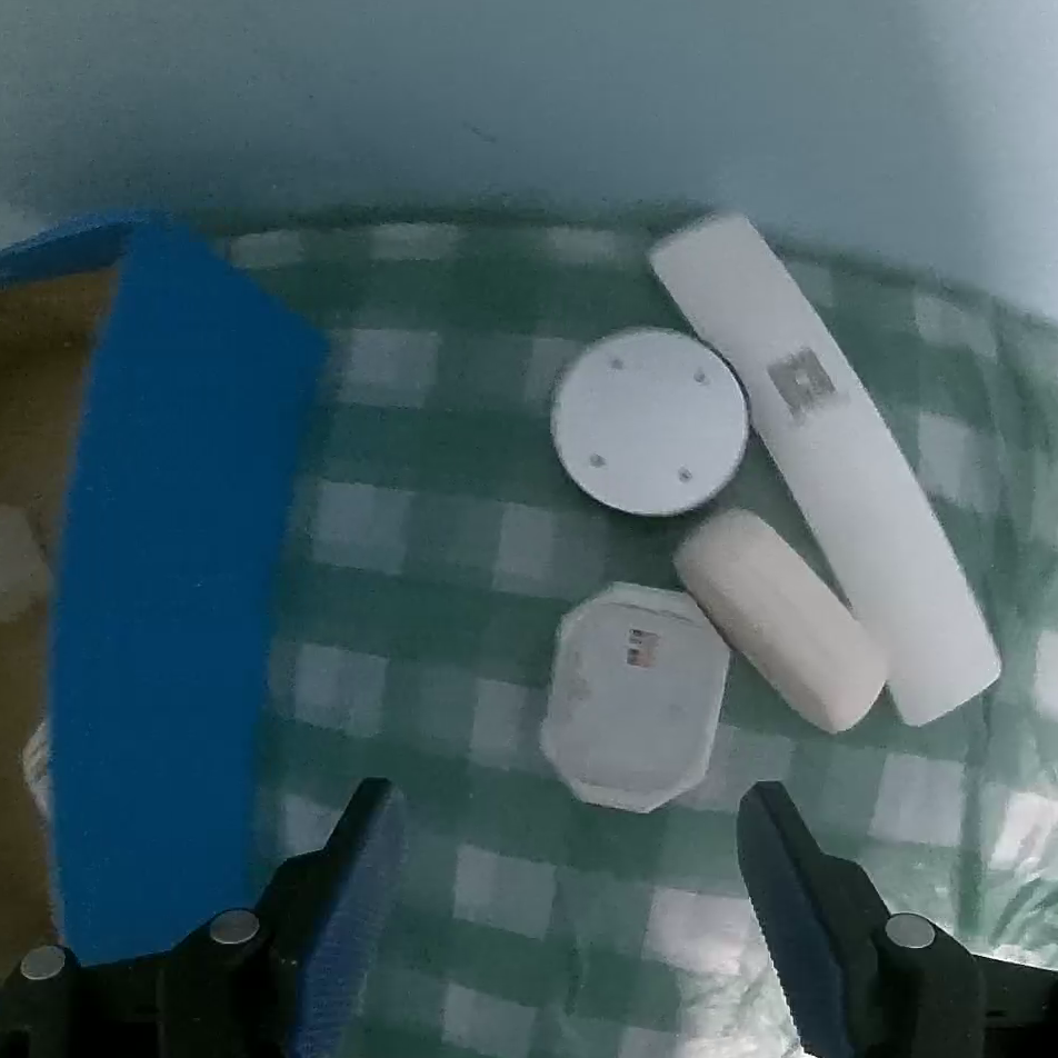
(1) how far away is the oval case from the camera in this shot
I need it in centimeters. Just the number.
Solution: 18.7
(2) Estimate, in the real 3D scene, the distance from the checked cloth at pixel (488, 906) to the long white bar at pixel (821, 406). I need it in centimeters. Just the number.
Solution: 20.5
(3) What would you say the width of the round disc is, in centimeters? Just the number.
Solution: 5.9
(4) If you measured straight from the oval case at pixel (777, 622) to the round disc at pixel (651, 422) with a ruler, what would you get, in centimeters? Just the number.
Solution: 6.8
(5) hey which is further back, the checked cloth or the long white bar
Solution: checked cloth
